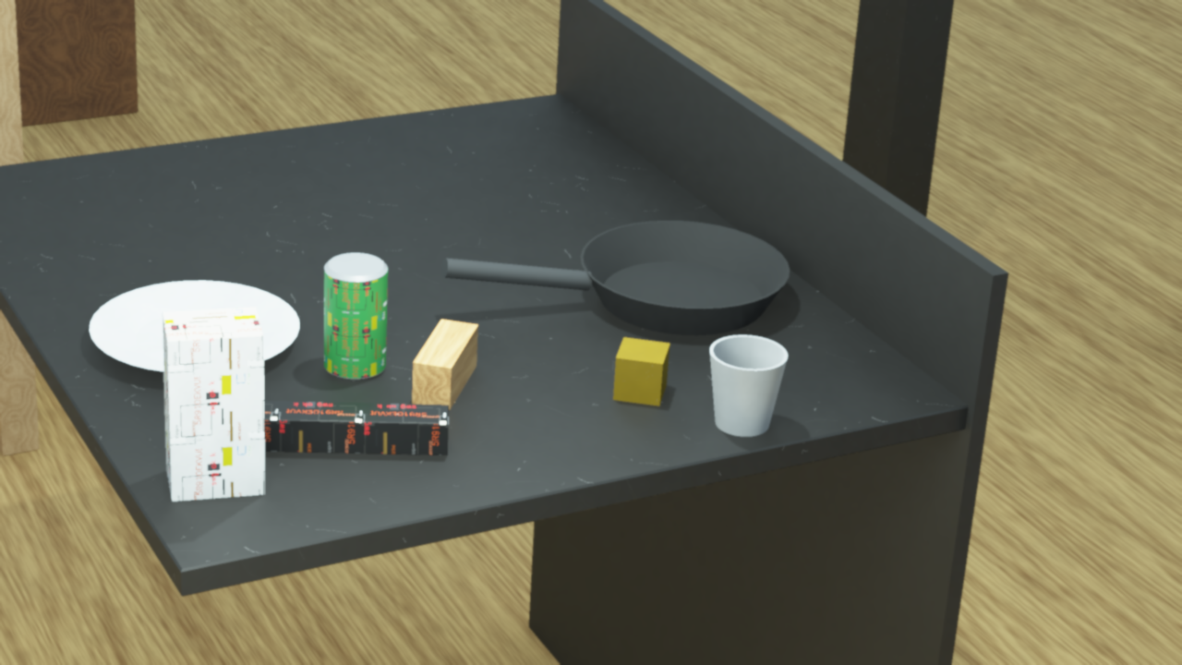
[request] Compute the norm of the vector from point (94, 529) to the can @ (355, 316). Reply in plain English.
[reply] Roughly 158 cm in a straight line.
[request] Camera distance of the pan @ (661, 275)? Reply in plain English.
[reply] It's roughly 280 cm from the lens.
[request] Range to the can @ (355, 316)? Reply in plain English.
[reply] 249 cm, roughly.
[request] Need the camera-distance difference: point (105, 278) minus the box @ (214, 403). Reply in plain English.
[reply] Close to 47 cm.
[request] How far into the scene is the block @ (445, 363), counting from the camera? Reply in plain English.
[reply] It's 247 cm away.
[request] Between point (941, 392) and the box @ (214, 403), what's the distance? Reply in plain English.
[reply] Close to 80 cm.
[request] Estimate depth: point (767, 467). Reply in plain English.
[reply] Depth: 246 cm.
[request] depth of point (669, 256)
Reply in plain English.
[reply] 283 cm or so.
